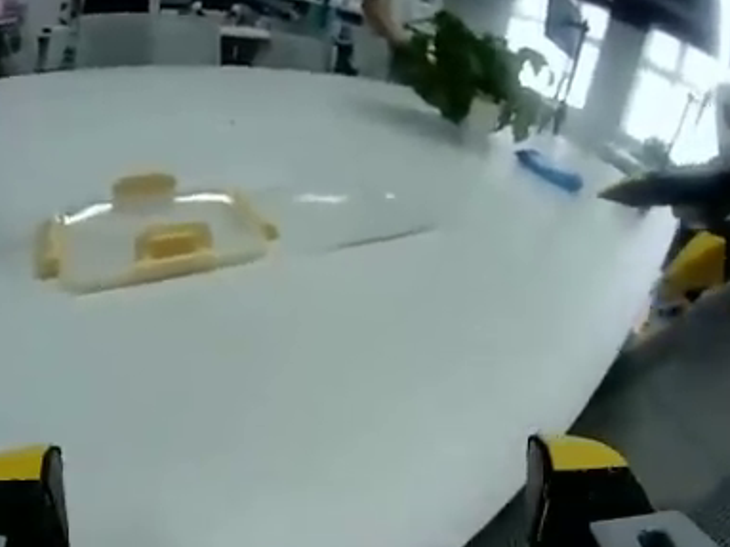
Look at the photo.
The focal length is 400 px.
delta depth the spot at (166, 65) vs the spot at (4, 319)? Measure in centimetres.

about 75.1 cm

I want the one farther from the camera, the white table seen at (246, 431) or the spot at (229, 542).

the white table seen at (246, 431)

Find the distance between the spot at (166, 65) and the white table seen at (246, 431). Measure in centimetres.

about 111.5 cm

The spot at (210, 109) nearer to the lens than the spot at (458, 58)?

yes

